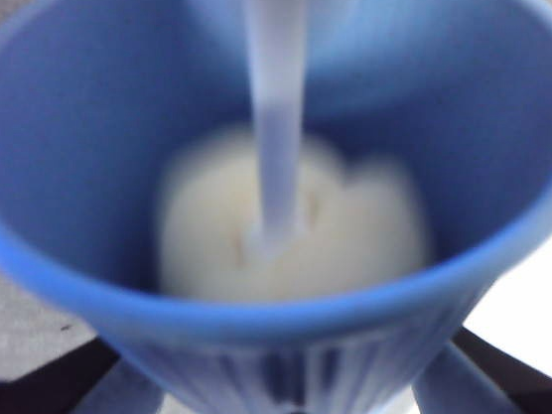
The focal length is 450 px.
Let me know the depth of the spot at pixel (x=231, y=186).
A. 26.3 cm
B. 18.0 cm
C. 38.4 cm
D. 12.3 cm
D. 12.3 cm
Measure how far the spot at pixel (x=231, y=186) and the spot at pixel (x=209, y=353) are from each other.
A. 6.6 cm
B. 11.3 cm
A. 6.6 cm
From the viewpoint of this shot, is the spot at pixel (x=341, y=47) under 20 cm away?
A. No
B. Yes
B. Yes
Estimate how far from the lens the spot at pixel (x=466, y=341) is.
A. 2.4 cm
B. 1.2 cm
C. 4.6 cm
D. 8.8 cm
D. 8.8 cm
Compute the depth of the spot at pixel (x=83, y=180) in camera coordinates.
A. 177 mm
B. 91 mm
B. 91 mm
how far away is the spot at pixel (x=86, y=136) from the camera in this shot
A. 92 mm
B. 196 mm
A. 92 mm
